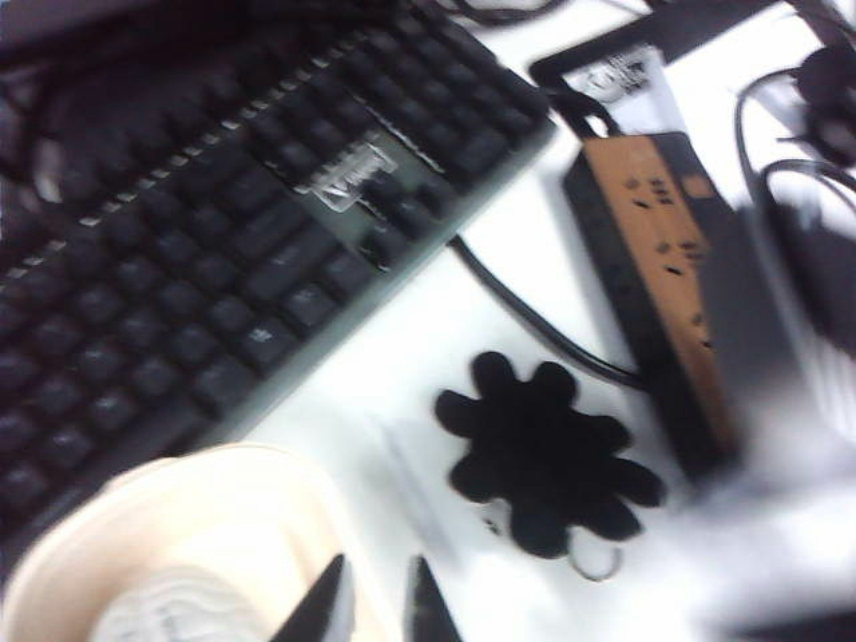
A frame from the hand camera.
Input: The octopus: left or right of the hand? Answer in JSON.
Output: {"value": "right"}
Input: teleop check: sideways distance from claw to the tray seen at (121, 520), in mm? Answer in JSON. Count right as positive.
Output: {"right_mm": -105}
Input: Which is closer, the black keyboard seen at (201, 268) or the dark power strip, to the gripper fingertips? Answer in JSON.
Output: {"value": "black keyboard"}
